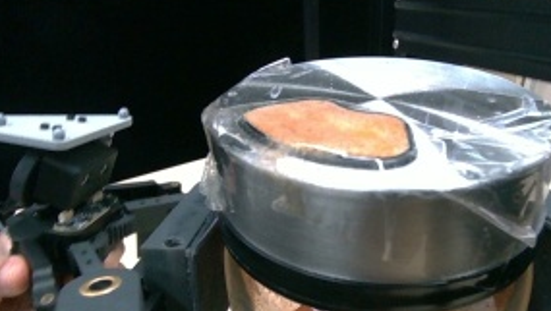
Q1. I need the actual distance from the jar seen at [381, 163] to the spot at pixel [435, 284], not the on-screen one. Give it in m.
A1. Roughly 0.019 m.

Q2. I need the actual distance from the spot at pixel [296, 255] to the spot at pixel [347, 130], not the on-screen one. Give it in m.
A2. Roughly 0.022 m.

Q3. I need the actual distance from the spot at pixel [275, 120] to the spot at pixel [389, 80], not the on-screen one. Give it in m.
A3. Roughly 0.031 m.

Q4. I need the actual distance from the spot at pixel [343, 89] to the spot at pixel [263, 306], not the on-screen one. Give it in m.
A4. Roughly 0.044 m.

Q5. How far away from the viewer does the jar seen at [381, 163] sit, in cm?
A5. Looks like 5.8 cm.

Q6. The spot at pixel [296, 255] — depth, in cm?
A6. It's roughly 6.1 cm from the lens.

